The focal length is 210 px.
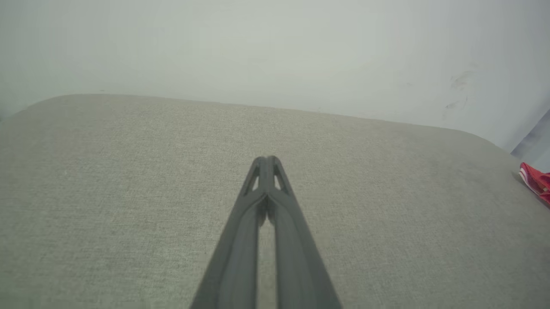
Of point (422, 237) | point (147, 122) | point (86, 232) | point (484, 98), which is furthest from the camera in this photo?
point (484, 98)

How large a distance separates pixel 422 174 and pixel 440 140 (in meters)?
0.184

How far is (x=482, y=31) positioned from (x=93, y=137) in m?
0.972

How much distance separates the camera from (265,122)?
0.399 meters

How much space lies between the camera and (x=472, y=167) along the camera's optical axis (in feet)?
1.224

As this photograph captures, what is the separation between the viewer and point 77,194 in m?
0.210

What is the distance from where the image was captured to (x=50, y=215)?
18.6 cm

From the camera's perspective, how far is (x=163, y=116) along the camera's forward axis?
0.373 meters

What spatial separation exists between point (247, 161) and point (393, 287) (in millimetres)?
208

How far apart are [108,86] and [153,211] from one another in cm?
56.7

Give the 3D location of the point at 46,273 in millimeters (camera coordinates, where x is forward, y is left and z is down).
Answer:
(149, 173, 98)

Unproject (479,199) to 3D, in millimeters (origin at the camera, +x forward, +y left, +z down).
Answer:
(300, -306, 80)

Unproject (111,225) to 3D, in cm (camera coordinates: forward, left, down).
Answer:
(18.8, 14.7, 7.3)

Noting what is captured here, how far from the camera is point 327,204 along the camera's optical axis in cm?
24.6

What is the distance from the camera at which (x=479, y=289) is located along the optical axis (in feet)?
0.650

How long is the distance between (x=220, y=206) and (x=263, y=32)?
1.586 feet

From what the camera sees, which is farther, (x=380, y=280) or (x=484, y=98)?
(x=484, y=98)

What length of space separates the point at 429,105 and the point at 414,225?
2.093ft

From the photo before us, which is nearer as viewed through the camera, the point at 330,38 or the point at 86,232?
the point at 86,232

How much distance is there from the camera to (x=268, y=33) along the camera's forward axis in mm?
550

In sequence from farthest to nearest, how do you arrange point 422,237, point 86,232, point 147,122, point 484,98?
point 484,98 > point 147,122 > point 422,237 > point 86,232

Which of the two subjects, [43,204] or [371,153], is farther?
[371,153]

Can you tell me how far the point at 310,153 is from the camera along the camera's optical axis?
326 millimetres
